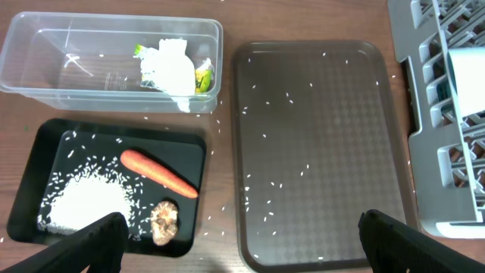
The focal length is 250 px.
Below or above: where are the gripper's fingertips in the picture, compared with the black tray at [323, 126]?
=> Below.
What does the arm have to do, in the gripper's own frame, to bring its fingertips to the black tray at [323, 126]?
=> Right 14.4 cm, down 10.8 cm and forward 34.0 cm.
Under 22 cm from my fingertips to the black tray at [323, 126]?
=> No.
